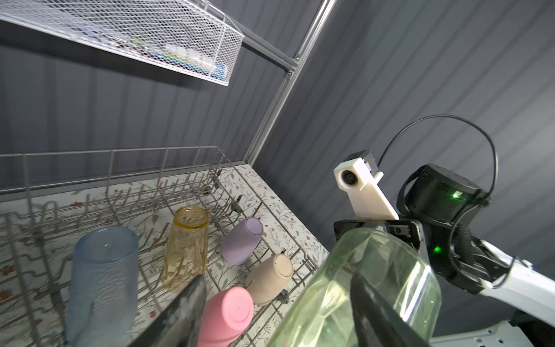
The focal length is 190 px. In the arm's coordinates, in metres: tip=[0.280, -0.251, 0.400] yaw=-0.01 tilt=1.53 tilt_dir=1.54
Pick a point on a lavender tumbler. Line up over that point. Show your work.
Lavender tumbler: at (241, 240)
Spot straight below the gripper: below the picture
Error right in the picture: about 0.044 m
Error up in the picture: about 0.261 m
Picture right, in the arm's axes = (cos(yaw), sin(yaw)) = (cos(-0.01), sin(-0.01)) = (1.000, -0.010)
Picture up, in the arm's axes = (-sin(yaw), cos(yaw)) = (0.010, 1.000)
Move = error right * picture right + error up * picture up = 0.044 * (1.000, -0.010) + 0.261 * (0.010, 1.000) = (0.047, 0.261) m
Target = tip + move = (0.280, -0.251) + (0.047, 0.261) = (0.327, 0.010) m
Distance to move = sqrt(0.047^2 + 0.261^2) = 0.265 m
Lined up to begin with (within 0.02 m)? 0.265 >= 0.02, so no
